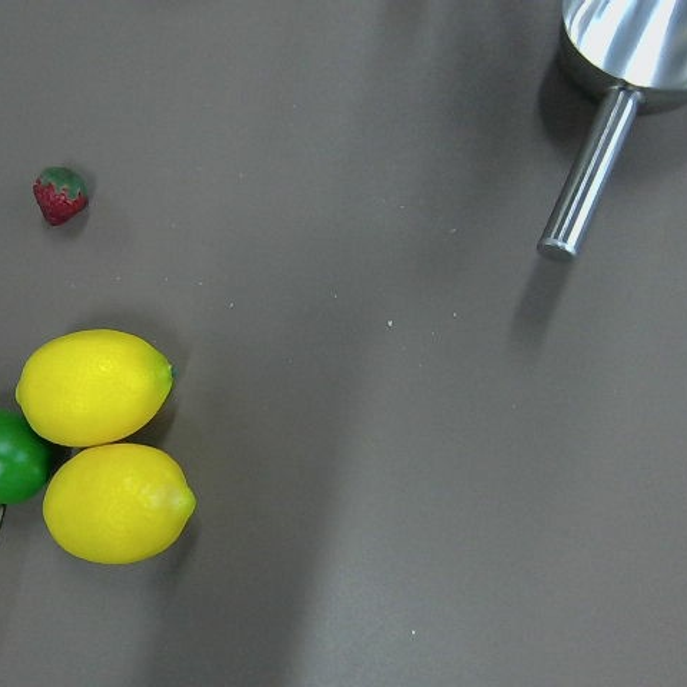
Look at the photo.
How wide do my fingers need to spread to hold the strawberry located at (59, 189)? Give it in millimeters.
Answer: 30mm
